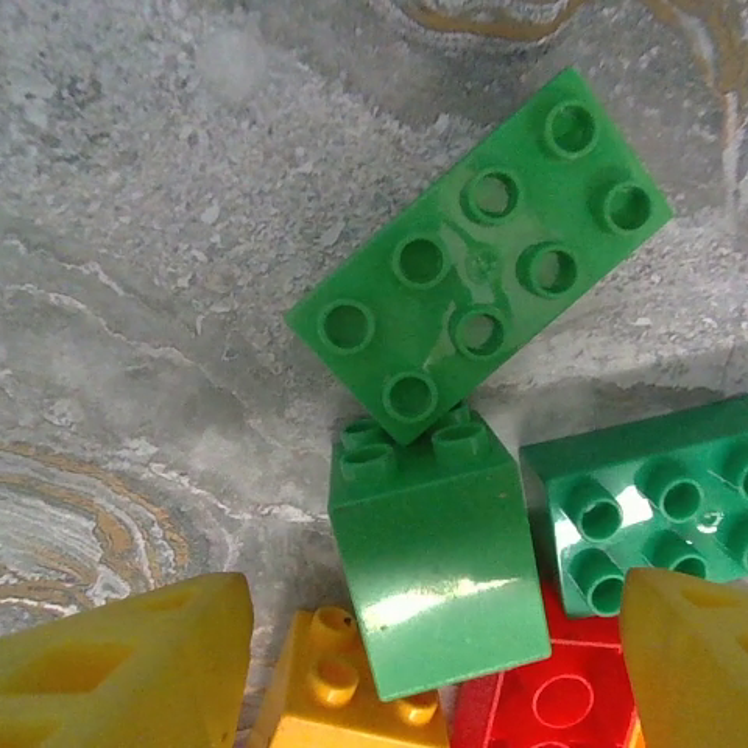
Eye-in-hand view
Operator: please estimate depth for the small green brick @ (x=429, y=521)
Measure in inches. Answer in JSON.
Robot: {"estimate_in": 3.9}
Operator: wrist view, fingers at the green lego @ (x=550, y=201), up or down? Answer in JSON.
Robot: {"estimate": "up"}
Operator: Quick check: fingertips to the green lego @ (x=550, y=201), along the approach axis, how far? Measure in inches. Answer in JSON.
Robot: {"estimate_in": 1.4}
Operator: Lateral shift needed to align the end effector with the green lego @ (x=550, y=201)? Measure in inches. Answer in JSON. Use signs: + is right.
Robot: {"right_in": 0.8}
